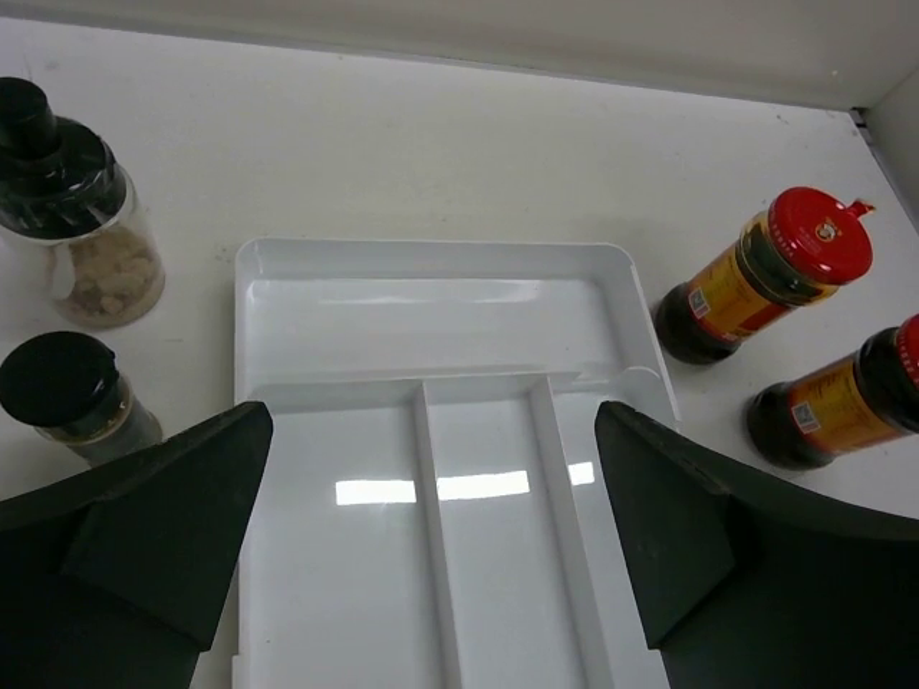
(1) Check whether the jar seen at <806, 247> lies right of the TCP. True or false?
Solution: true
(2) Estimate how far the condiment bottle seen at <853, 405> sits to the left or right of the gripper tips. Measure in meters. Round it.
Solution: 0.25 m to the right
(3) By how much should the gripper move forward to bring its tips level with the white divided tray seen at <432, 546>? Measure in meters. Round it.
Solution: 0.04 m
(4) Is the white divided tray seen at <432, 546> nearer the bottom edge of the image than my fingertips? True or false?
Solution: true
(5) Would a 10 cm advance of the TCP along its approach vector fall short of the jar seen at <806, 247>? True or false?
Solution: true
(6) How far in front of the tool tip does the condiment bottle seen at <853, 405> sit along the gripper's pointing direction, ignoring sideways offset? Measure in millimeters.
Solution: 106 mm
